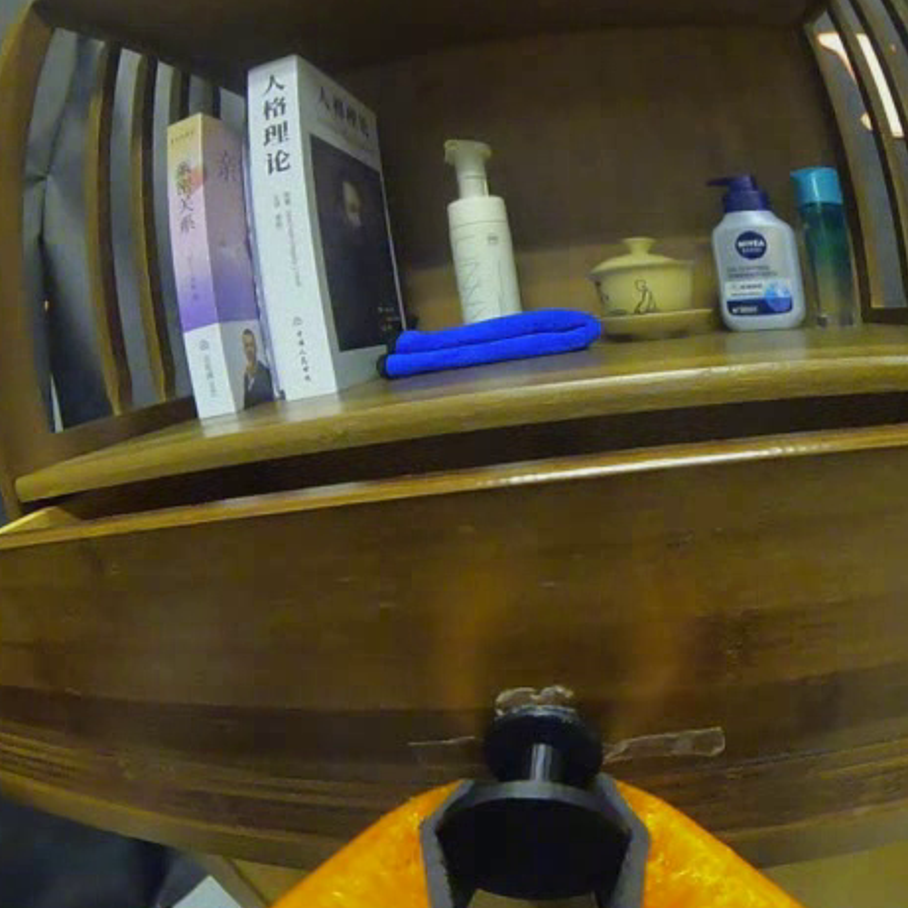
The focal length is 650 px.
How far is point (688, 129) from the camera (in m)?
0.437
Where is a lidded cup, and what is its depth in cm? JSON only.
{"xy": [643, 282], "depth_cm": 39.2}
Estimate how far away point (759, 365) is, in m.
0.194
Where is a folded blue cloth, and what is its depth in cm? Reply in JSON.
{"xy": [489, 341], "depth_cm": 37.3}
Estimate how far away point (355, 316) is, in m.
0.375
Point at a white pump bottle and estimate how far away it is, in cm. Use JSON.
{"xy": [481, 235], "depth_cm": 40.1}
